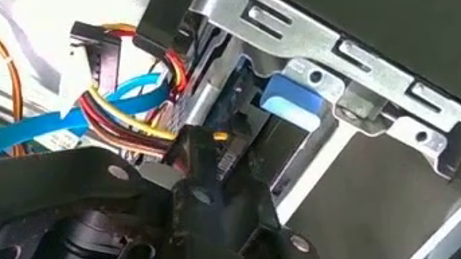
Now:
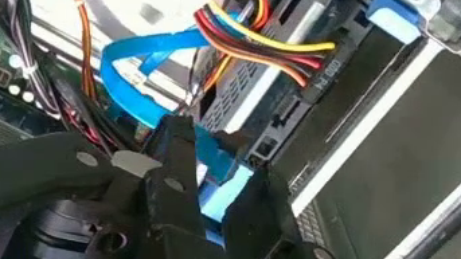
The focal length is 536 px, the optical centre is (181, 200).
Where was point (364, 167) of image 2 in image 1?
[321, 223]
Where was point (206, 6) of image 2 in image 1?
[87, 92]
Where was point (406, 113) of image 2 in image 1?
[360, 166]
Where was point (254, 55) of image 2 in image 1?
[137, 146]
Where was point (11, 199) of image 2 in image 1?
on the gripper
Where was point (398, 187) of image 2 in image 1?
[348, 255]
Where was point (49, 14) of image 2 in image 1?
out of view
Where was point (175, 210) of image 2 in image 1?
on the gripper
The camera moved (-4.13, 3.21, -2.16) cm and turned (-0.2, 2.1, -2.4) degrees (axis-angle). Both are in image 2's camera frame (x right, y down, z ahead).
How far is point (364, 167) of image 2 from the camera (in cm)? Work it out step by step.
In image 1: (321, 223)
Lens distortion: small
Corrected for the turn = (321, 223) rotated by (0.2, -2.1, 2.4) degrees = (299, 226)
Parallax in x = 299 − 364 = -65 px
Pixels from centre = 299 − 181 = 118 px
Depth = (focal length × move right − pixels from centre × move ahead) ÷ parallax = (536 × (-4.13) − 118 × (-2.16)) ÷ (-65) = (-2213.68 − (-254.88)) ÷ (-65) = -1958.8 ÷ (-65) = 30.1 cm
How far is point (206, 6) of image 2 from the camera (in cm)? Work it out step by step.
In image 1: (87, 92)
Lens distortion: small
Corrected for the turn = (87, 92) rotated by (0.2, -2.1, 2.4) degrees = (71, 85)
Parallax in x = 71 − 206 = -135 px
Pixels from centre = 71 − 181 = -110 px
Depth = (focal length × move right − pixels from centre × move ahead) ÷ parallax = (536 × (-4.13) − (-110) × (-2.16)) ÷ (-135) = (-2213.68 − 237.6) ÷ (-135) = -2451.28 ÷ (-135) = 18.2 cm
